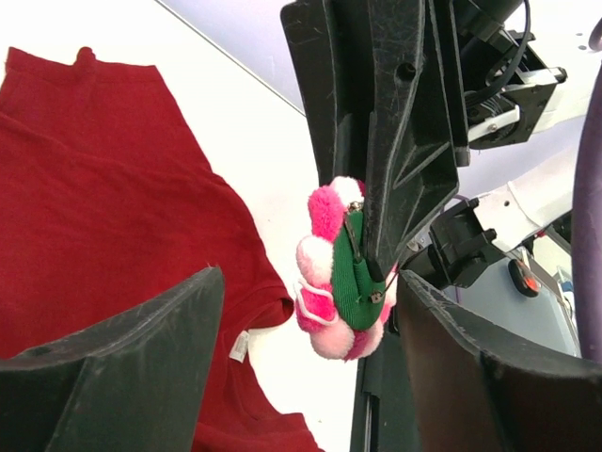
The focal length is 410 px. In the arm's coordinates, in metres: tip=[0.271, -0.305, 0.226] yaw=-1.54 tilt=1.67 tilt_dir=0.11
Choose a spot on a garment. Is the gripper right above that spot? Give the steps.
Garment: pixel (82, 207)
Where the gripper would land: (308, 277)
Offset right in the image: about -0.097 m
Offset up in the image: about 0.162 m
Image right, in the arm's axes = (cos(yaw), sin(yaw)) = (cos(-1.54), sin(-1.54)) = (0.031, -1.000)
Image up, in the arm's axes = (-sin(yaw), cos(yaw)) = (1.000, 0.031)
Move = offset right * image right + offset up * image up = -0.097 * (0.031, -1.000) + 0.162 * (1.000, 0.031) = (0.159, 0.102) m
Target = tip + move = (0.271, -0.305) + (0.159, 0.102) = (0.430, -0.203) m
Length of the move = sqrt(0.159^2 + 0.102^2) = 0.189 m
Lined up (within 0.02 m)? 0.189 >= 0.02, so no
